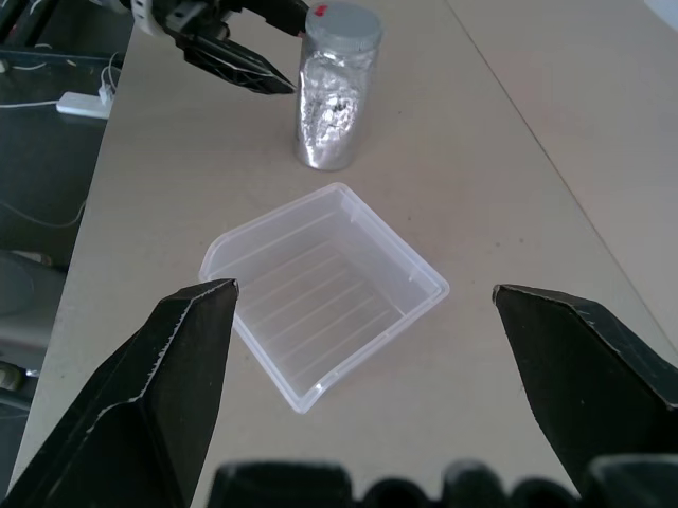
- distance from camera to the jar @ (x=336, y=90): 289 mm.
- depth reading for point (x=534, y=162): 406 mm.
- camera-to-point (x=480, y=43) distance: 539 mm.
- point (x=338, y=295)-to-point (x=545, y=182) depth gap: 109 mm.
